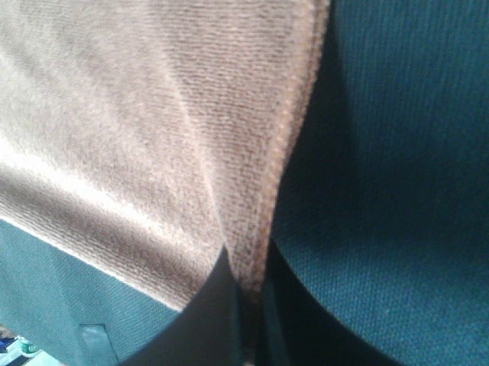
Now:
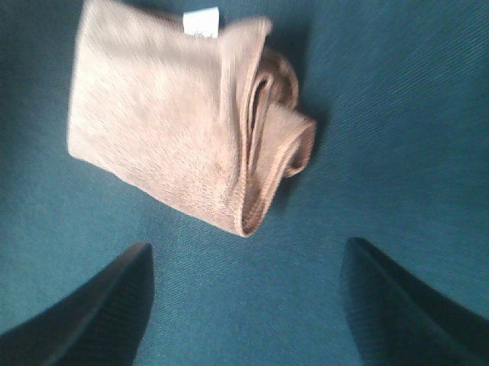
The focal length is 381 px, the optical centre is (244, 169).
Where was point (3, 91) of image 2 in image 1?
out of view
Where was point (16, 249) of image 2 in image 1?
out of view
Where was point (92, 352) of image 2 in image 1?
on the gripper
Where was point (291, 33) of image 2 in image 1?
out of view
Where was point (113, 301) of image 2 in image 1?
on the gripper
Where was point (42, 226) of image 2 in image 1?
out of view
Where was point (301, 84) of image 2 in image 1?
out of view
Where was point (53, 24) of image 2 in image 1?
out of view
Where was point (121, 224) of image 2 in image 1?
out of view
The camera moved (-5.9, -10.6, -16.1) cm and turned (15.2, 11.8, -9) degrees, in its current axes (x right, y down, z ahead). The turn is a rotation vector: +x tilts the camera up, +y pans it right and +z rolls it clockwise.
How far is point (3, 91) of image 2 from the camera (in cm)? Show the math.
Same point in image 1: out of view, so can't triangulate
Estimated depth ≈ 33.8 cm
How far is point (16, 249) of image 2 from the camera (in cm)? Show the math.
Same point in image 1: out of view, so can't triangulate
Estimated depth ≈ 36.3 cm
